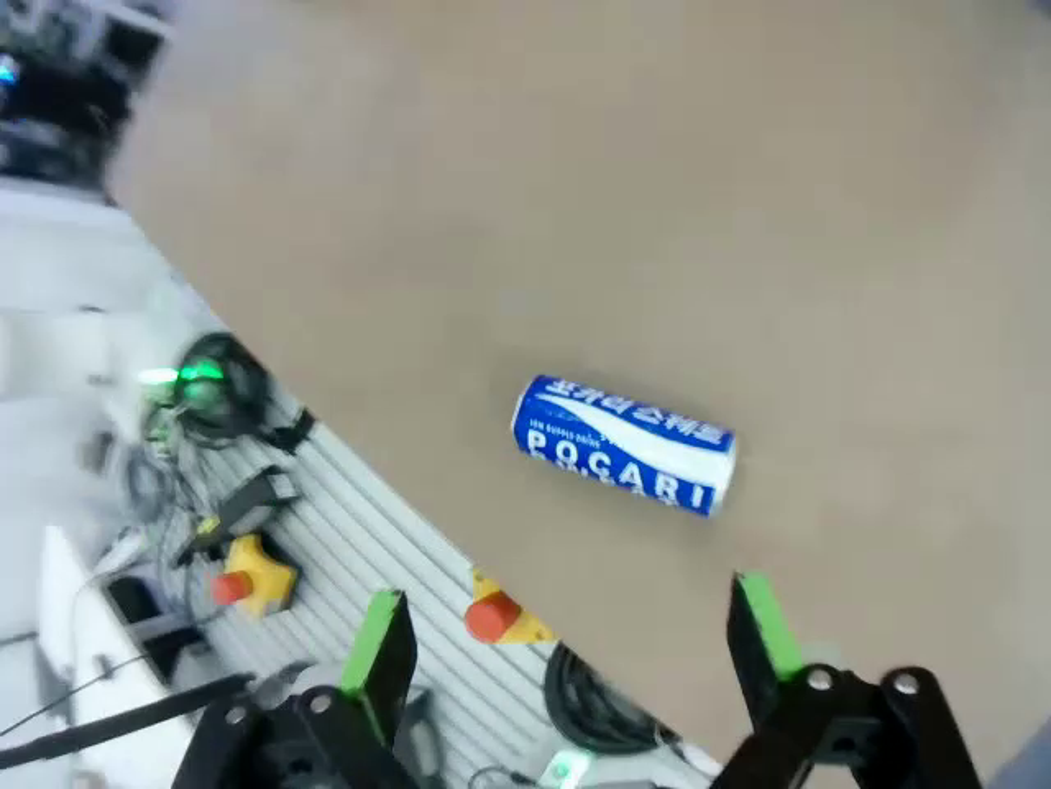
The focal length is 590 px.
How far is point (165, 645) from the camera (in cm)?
81.0
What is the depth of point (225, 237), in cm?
55.9
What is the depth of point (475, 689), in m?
0.59
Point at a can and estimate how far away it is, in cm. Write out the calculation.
Position in the image: (624, 446)
Edges: (516, 407), (730, 478)
Apparent size = √((730 - 516)² + (478 - 407)²) = 225 px
Actual size ≈ 13.7 cm
Distance = focal length · actual size / apparent size = 590 · 13.7 / 225 = 35.9 cm
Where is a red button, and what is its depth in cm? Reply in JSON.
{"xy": [491, 618], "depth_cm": 46.7}
